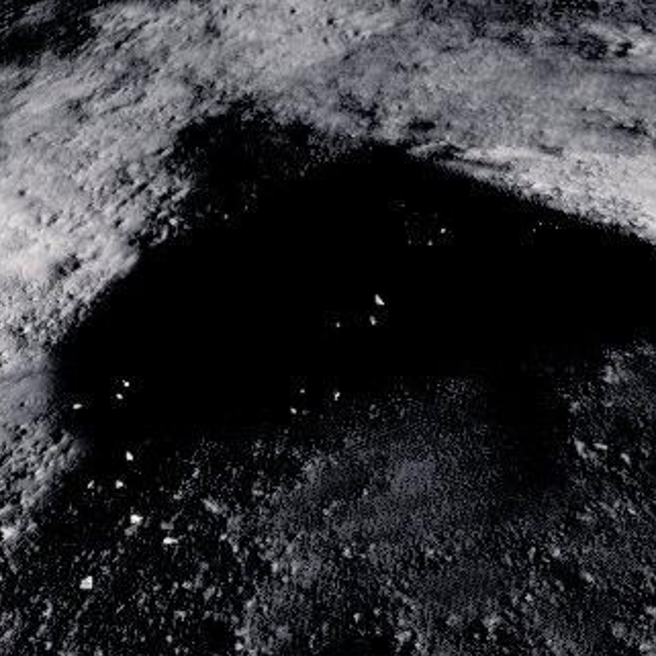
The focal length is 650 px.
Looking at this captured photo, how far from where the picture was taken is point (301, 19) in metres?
15.8

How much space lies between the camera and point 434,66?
39.1 feet

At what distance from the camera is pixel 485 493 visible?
2.72 m

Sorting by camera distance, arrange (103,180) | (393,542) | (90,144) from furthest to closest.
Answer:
(90,144)
(103,180)
(393,542)

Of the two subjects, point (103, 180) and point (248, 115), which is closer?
point (103, 180)

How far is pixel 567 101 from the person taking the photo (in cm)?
914

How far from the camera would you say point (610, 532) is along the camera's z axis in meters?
2.27

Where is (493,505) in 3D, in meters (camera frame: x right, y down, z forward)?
(0.70, 0.75, 2.63)

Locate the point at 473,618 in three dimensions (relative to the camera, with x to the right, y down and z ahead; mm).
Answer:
(504, 1007, 2140)

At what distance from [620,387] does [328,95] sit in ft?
31.4

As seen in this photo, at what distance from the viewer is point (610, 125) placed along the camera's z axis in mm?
8041

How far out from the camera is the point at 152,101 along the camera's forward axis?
41.6ft

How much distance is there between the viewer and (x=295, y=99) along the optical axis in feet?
38.5

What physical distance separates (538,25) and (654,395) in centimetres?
1219

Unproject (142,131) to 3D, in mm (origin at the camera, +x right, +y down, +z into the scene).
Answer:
(-3017, -3159, 11420)

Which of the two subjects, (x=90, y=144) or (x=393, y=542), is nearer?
(x=393, y=542)

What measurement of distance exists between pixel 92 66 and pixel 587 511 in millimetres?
14874

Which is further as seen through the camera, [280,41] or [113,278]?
[280,41]

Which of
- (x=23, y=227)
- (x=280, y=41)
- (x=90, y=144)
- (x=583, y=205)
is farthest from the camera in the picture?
(x=280, y=41)

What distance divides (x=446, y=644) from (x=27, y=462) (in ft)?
11.5

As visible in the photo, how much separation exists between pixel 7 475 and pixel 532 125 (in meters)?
7.29

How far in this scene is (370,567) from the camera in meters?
2.55

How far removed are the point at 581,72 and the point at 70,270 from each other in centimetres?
787
